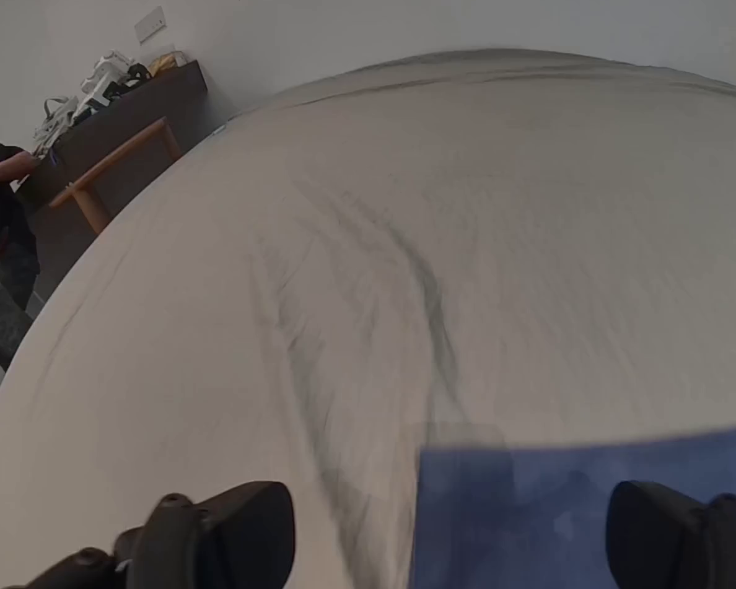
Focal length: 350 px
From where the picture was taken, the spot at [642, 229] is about 21.0 cm away.
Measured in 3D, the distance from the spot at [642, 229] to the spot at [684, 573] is 25.4 cm.
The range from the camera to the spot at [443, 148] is 38.2 cm.
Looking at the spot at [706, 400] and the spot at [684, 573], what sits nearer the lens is the spot at [684, 573].
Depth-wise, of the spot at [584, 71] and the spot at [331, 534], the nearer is the spot at [331, 534].
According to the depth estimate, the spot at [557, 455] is 12.8 cm from the camera.
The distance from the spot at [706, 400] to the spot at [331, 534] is 19.8 cm.
